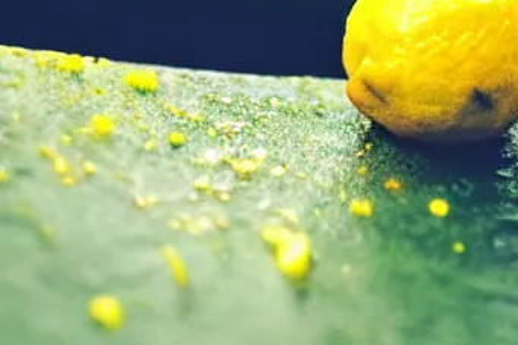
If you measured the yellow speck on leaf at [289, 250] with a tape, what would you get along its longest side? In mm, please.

16 mm

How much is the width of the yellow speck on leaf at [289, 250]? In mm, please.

10 mm

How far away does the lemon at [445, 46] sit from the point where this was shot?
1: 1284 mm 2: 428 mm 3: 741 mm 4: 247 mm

2

